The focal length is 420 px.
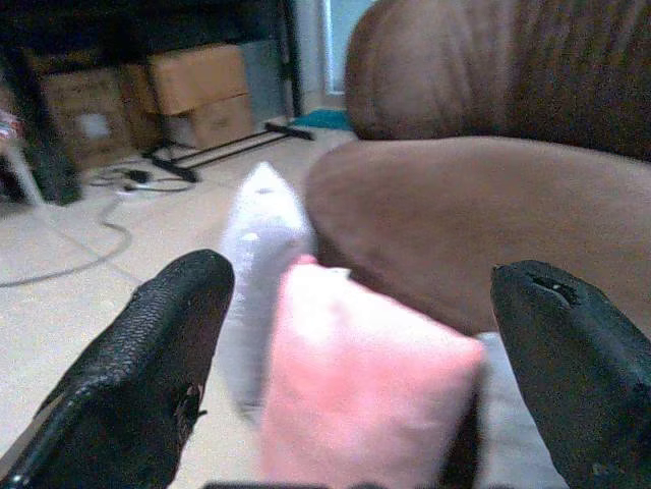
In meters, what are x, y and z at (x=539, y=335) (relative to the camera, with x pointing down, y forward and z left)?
(0.018, 0.080, -0.041)

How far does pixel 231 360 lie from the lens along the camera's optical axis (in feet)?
2.202

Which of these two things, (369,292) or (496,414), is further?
(369,292)

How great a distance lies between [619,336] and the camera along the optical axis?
0.214 feet

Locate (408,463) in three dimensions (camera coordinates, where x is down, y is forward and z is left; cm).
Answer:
(21.8, 41.1, -7.7)

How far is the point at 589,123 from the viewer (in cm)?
72.7

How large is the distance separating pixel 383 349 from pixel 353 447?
0.346ft

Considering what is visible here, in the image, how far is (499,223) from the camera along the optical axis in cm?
47.5

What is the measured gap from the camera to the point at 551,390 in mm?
77

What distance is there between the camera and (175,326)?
0.067m

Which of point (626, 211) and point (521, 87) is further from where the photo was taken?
point (521, 87)

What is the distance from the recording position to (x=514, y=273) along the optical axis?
9.0 cm

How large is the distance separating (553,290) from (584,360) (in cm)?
1.5

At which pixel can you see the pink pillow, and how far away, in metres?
(356,391), 0.418 metres

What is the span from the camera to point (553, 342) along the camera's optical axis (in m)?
0.076

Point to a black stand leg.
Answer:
(219, 153)

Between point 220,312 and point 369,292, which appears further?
point 369,292

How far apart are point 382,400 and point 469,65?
26.38 inches

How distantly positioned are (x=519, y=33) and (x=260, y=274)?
65.1 cm
